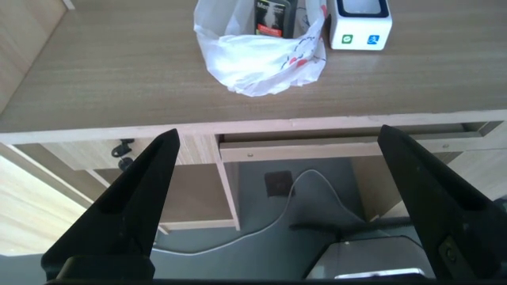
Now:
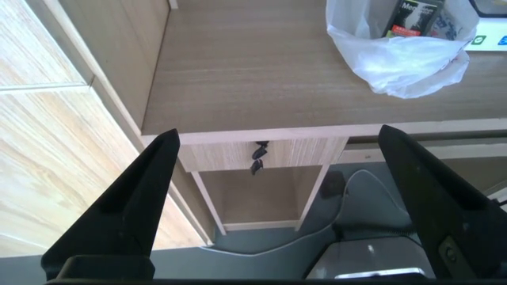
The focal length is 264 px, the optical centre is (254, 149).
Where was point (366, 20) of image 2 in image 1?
[236, 19]
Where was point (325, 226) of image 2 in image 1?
[268, 225]
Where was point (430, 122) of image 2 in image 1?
[278, 119]
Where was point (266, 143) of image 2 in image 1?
[129, 141]
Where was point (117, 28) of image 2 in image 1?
out of view
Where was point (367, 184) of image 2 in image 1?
[314, 184]
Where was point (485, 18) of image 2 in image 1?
[348, 17]
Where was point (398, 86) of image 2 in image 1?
[246, 84]
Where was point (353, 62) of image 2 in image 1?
[207, 61]
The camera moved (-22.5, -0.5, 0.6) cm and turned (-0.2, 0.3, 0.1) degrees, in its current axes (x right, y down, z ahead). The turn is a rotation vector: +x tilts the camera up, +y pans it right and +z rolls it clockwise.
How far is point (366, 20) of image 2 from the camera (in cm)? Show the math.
In image 1: (236, 19)
Lens distortion: small
With the camera's turn undone = (236, 19) rotated by (0.2, -0.3, -0.1) degrees = (234, 18)
Shift in x = 234 - 366 = -132 px
Pixels from centre = 234 - 254 = -20 px
Depth = (focal length × move right - pixels from centre × move ahead) / shift = (264 × (-22.5) - (-20) × 0.6) / (-132) = (-5940 - (-12)) / (-132) = -5928 / (-132) = 44.9 cm
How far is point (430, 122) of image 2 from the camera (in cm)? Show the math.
In image 1: (278, 119)
Lens distortion: small
With the camera's turn undone = (278, 119) rotated by (0.2, -0.3, -0.1) degrees = (277, 118)
Shift in x = 277 - 430 = -153 px
Pixels from centre = 277 - 254 = 23 px
Depth = (focal length × move right - pixels from centre × move ahead) / shift = (264 × (-22.5) - 23 × 0.6) / (-153) = (-5940 - 13.8) / (-153) = -5953.8 / (-153) = 38.9 cm
